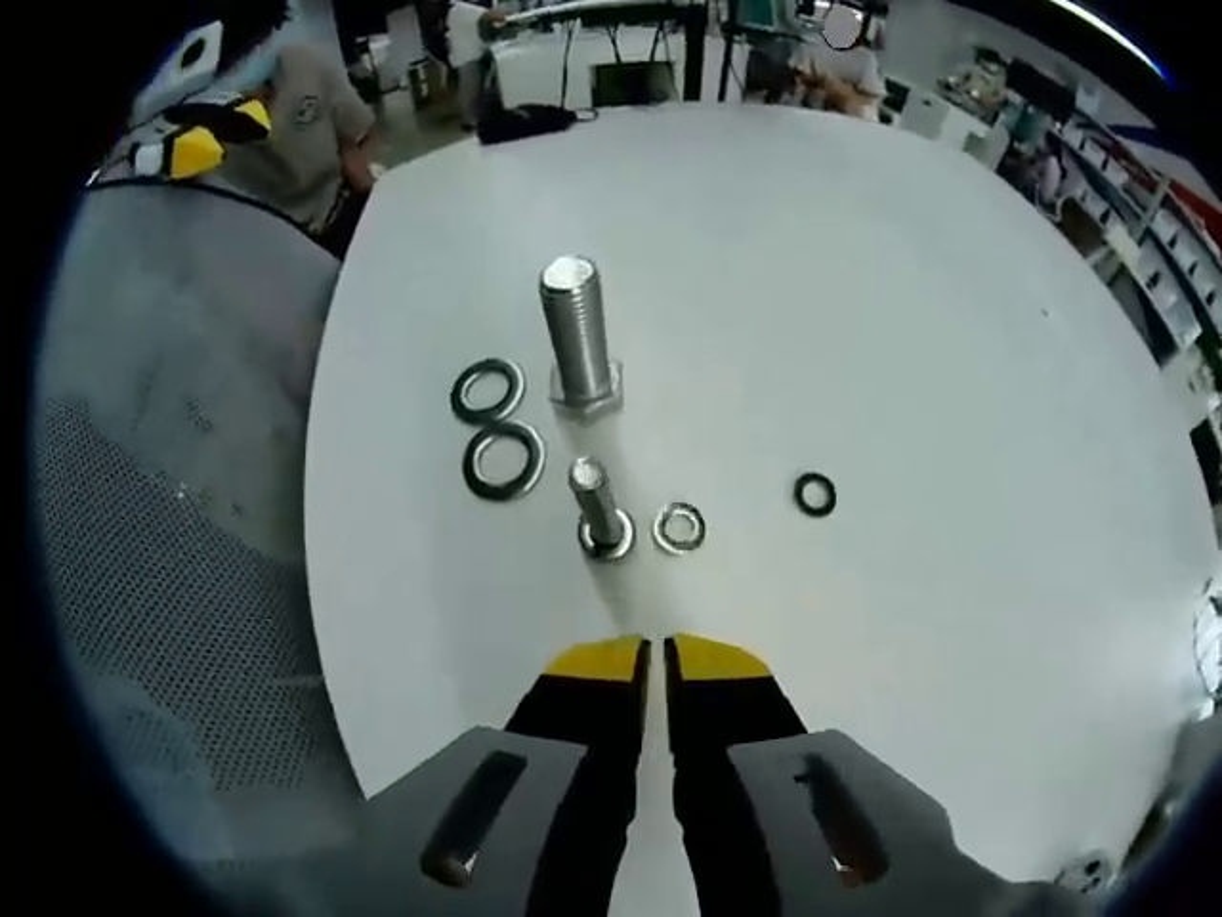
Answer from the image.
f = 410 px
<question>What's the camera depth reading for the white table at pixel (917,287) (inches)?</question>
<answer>8.5</answer>
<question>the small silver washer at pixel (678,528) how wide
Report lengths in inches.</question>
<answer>0.8</answer>
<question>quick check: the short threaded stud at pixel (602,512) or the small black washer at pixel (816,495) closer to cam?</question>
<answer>short threaded stud</answer>
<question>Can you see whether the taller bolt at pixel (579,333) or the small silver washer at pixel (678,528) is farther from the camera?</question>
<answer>small silver washer</answer>
